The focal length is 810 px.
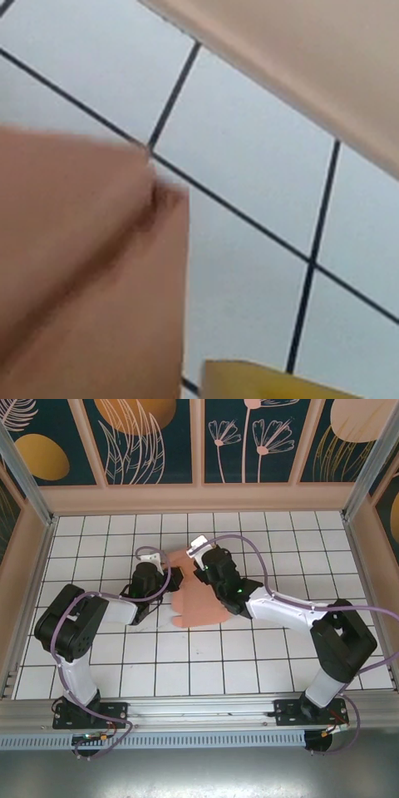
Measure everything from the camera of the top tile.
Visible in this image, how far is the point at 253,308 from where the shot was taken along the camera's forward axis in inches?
15.16

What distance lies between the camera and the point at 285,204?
0.434 m

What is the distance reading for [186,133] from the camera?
0.421 m

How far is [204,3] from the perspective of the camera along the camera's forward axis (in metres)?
0.480

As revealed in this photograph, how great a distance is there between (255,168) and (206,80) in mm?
57

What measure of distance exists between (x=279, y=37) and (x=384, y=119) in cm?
8.0

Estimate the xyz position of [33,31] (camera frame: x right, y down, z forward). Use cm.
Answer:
(-8.4, -8.5, 39.6)

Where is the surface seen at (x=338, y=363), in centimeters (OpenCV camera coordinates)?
(6.2, 7.4, 39.7)

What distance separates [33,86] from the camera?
0.378 m

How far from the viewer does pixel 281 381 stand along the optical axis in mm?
89

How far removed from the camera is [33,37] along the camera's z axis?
394mm

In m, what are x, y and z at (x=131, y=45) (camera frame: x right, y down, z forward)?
(-0.037, -0.083, 0.431)

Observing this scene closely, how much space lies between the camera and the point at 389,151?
20.16 inches

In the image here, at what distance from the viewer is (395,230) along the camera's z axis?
0.474 meters

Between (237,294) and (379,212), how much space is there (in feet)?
0.420
